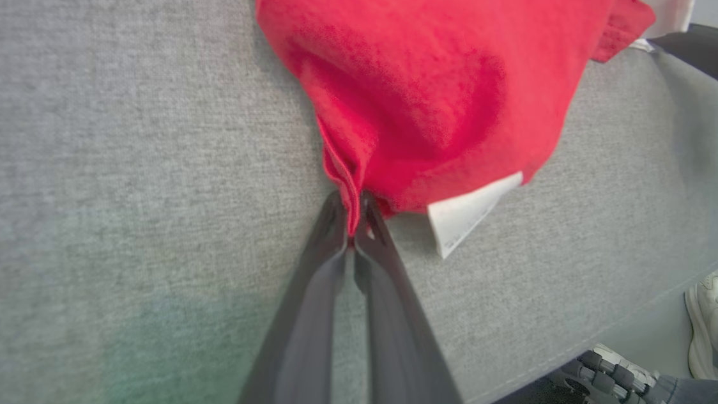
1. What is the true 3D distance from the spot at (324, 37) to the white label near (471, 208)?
6.1 cm
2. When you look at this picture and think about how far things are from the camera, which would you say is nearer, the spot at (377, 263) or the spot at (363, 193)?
the spot at (377, 263)
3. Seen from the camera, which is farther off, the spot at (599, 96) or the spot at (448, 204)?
the spot at (599, 96)
